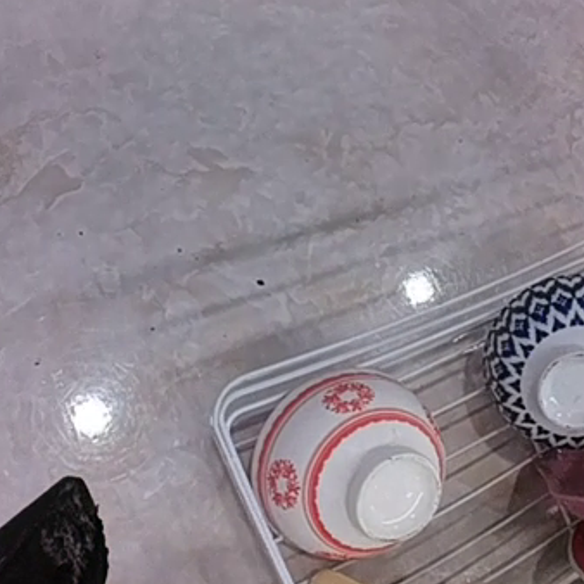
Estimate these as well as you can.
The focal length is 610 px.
the black-and-white bowl @ (572,355) from gripper fingertips:
26.0 centimetres.
distance from fingertips to the red-patterned bowl @ (349,450):
19.9 centimetres.
